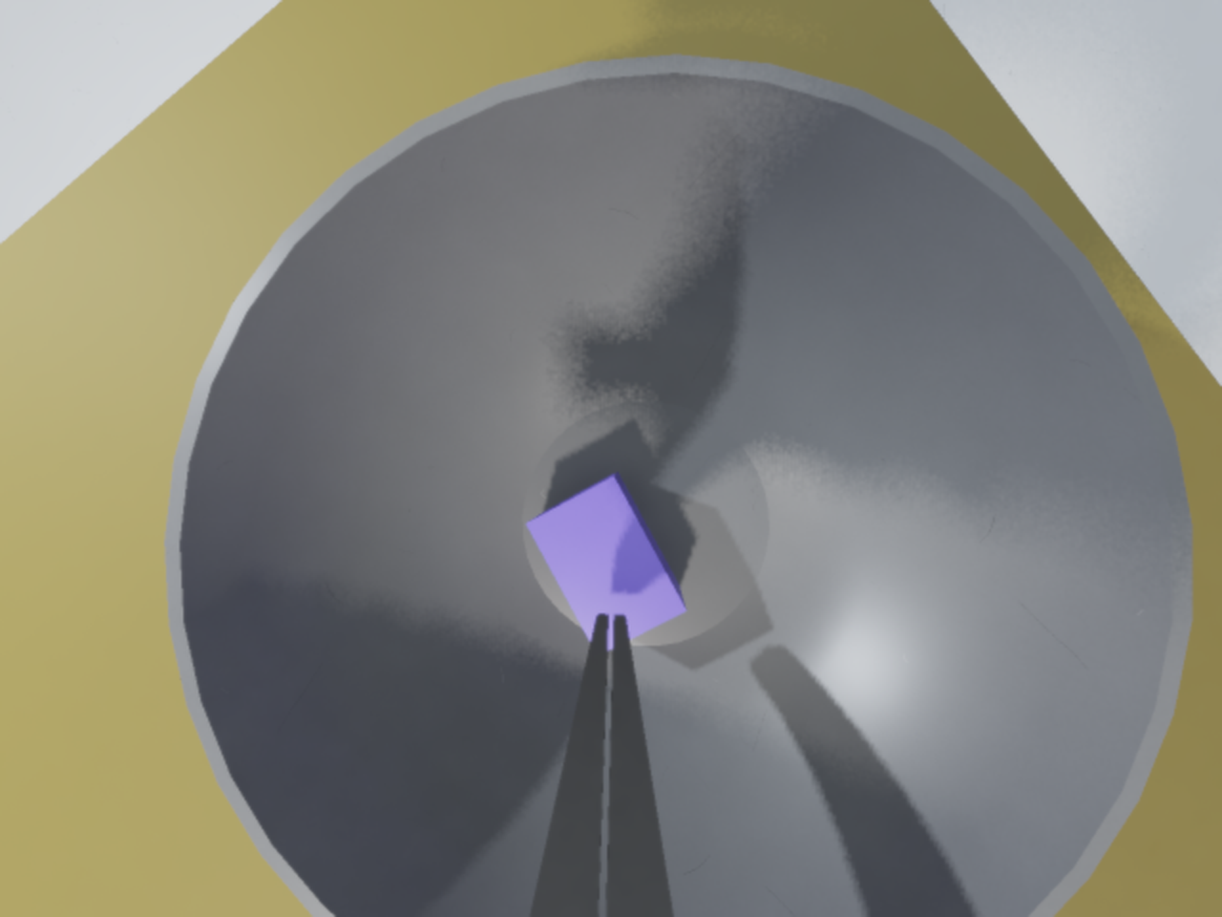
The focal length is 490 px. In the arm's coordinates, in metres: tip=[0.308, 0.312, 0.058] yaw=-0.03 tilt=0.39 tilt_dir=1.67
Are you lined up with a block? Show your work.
Block: pixel (608, 558)
Spot straight below the gripper: (613, 608)
Error right in the picture ≈ -0.001 m
Error up in the picture ≈ 0.013 m
Picture right, in the arm's axes = (cos(yaw), sin(yaw)) = (cos(-0.03), sin(-0.03)) = (1.000, -0.030)
Picture up, in the arm's axes = (-sin(yaw), cos(yaw)) = (0.030, 1.000)
Move = error right · picture right + error up · picture up = -0.001 · (1.000, -0.030) + 0.013 · (0.030, 1.000) = (-0.001, 0.013) m
Goal = tip + move = (0.308, 0.312) + (-0.001, 0.013) = (0.307, 0.325) m
Length of the move = √((-0.001)² + 0.013²) = 0.013 m
Lined up (within 0.02 m)? 0.013 < 0.02, so yes
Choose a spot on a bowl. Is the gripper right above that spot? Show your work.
Bowl: pixel (785, 453)
Spot straight below the gripper: (613, 608)
Error right in the picture ≈ 0.047 m
Error up in the picture ≈ 0.040 m
Picture right, in the arm's axes = (cos(yaw), sin(yaw)) = (cos(-0.03), sin(-0.03)) = (1.000, -0.030)
Picture up, in the arm's axes = (-sin(yaw), cos(yaw)) = (0.030, 1.000)
Move = error right · picture right + error up · picture up = 0.047 · (1.000, -0.030) + 0.040 · (0.030, 1.000) = (0.048, 0.039) m
Goal = tip + move = (0.308, 0.312) + (0.048, 0.039) = (0.356, 0.351) m
Length of the move = √(0.048² + 0.039²) = 0.062 m
Lined up (within 0.02 m)? 0.062 ≥ 0.02, so no
